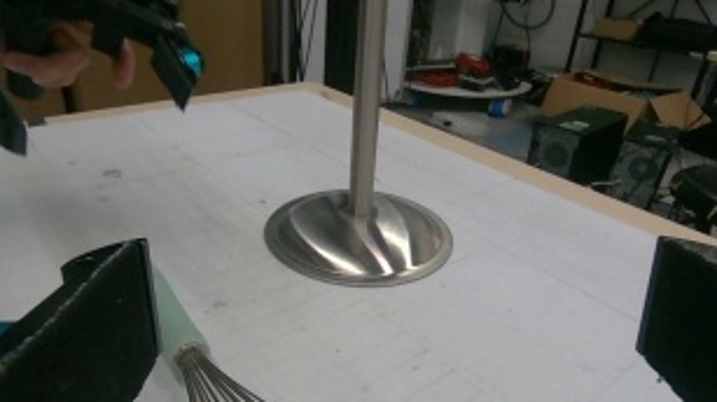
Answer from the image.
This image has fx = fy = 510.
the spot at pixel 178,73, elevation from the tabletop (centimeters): 12.8
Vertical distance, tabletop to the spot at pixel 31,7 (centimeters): 16.3
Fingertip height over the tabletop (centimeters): 13.5
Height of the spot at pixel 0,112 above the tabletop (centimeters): 12.4
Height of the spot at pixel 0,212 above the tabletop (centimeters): 0.0
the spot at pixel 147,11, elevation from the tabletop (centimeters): 16.0
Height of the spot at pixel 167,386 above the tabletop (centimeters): 0.0
